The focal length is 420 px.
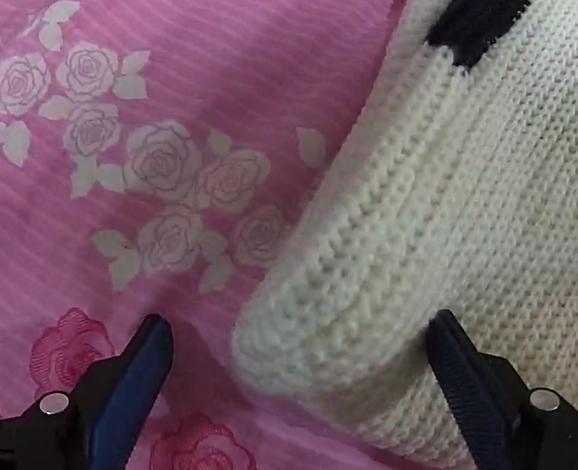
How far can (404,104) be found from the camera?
0.378ft

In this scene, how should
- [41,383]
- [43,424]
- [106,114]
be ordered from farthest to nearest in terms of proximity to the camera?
[106,114]
[41,383]
[43,424]

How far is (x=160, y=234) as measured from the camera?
0.401 feet

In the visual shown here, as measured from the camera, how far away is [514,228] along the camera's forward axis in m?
0.13

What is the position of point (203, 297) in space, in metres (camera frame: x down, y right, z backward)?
(0.019, -0.025, -0.121)

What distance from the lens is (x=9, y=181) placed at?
0.12 m

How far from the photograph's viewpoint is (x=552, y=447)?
0.06 meters

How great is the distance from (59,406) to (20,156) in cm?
8.6

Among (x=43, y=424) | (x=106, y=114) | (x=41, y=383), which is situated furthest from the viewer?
(x=106, y=114)

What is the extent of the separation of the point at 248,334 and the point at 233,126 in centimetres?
6.9

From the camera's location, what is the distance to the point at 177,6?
0.14 metres

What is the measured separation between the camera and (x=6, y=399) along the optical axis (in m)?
0.10

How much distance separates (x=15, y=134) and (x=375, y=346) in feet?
0.42

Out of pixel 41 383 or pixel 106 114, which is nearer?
pixel 41 383

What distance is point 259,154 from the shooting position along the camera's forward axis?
13.4 centimetres

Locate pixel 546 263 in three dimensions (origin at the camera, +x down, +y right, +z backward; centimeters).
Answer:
(1.2, 9.1, -12.9)

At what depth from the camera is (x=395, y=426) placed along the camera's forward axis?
0.11m

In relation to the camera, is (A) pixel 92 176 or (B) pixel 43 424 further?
(A) pixel 92 176

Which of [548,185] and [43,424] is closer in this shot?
[43,424]

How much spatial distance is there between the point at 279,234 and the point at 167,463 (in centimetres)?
7.9

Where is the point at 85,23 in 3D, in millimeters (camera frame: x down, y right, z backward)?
(-77, -77, -129)

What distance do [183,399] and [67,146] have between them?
0.09 m

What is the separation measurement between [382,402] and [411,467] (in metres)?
0.04
